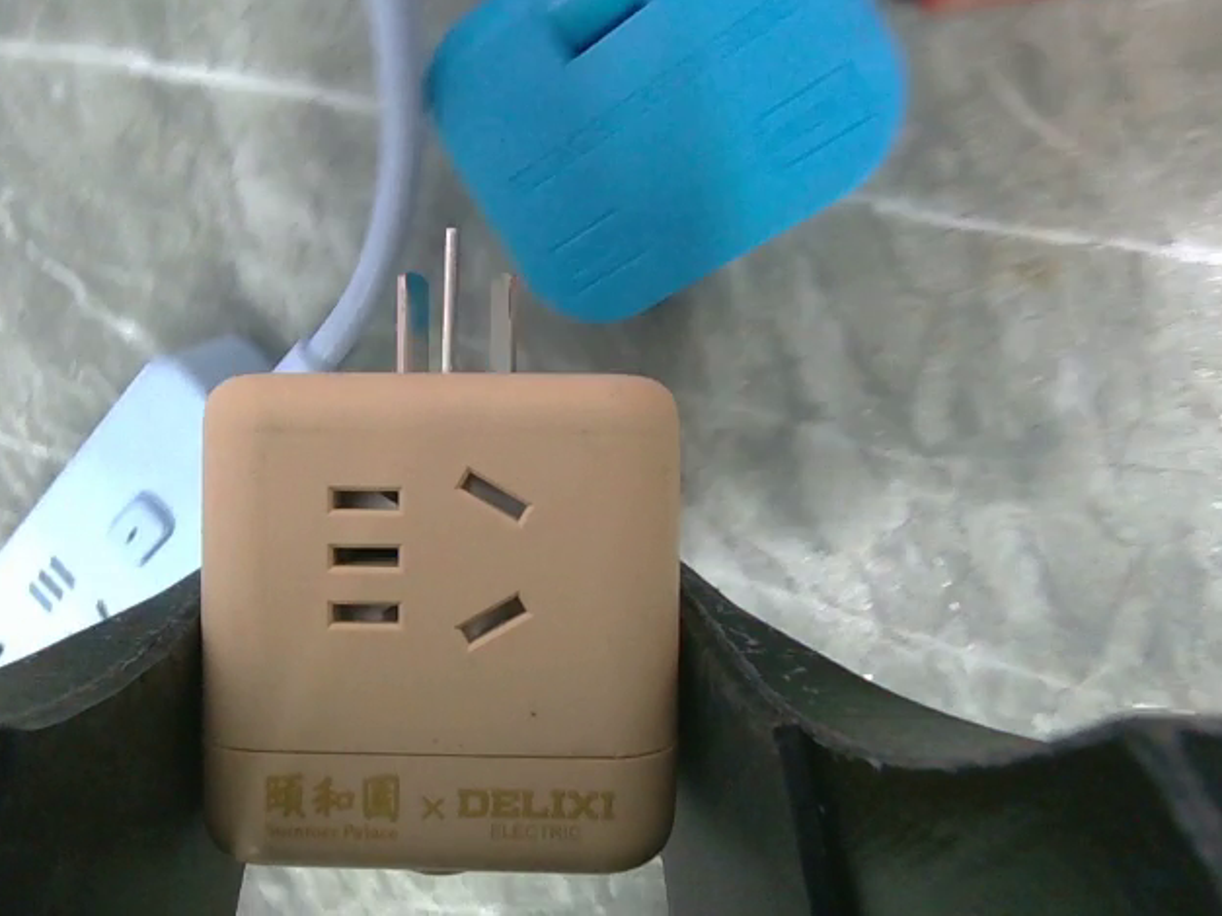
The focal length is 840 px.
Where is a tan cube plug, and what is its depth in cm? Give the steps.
Location: (533, 427)
Edge pixels: (201, 620), (679, 620)
Size in pixels = 679 - 201 = 478 px
Real size ≈ 5.5 cm
Distance from the camera = focal length * real size / size in pixels = 840 * 5.5 / 478 = 9.7 cm
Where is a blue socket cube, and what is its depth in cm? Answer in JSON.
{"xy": [669, 139], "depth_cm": 12.9}
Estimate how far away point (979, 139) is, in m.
0.130
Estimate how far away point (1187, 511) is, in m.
0.140
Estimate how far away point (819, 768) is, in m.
0.064
